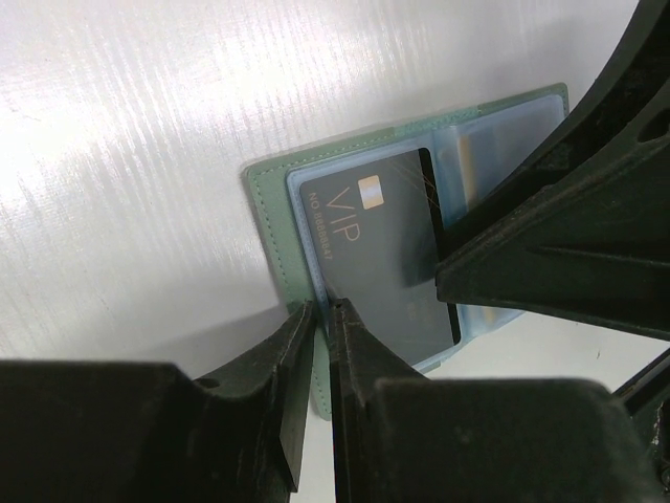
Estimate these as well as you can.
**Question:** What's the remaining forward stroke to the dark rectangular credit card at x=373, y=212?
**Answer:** 2.8 cm

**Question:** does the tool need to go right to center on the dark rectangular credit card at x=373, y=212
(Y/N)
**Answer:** Y

